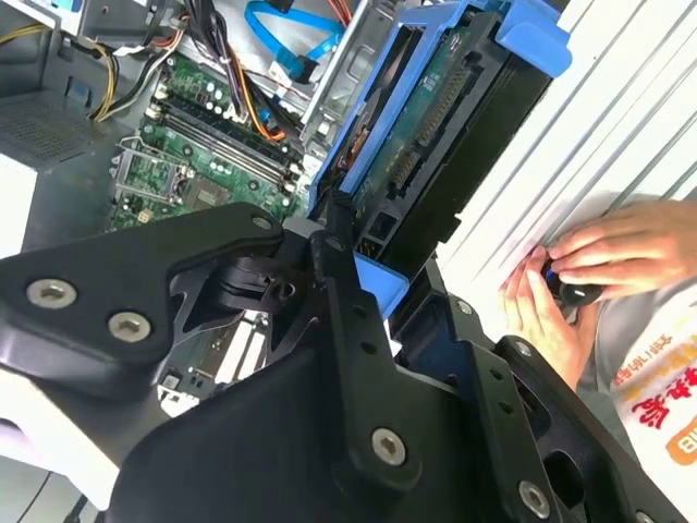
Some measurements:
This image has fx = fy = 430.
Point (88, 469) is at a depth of 6 cm.
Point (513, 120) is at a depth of 11 cm.
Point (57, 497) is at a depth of 136 cm.
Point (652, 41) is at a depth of 40 cm.
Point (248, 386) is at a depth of 7 cm.
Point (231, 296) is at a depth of 11 cm.
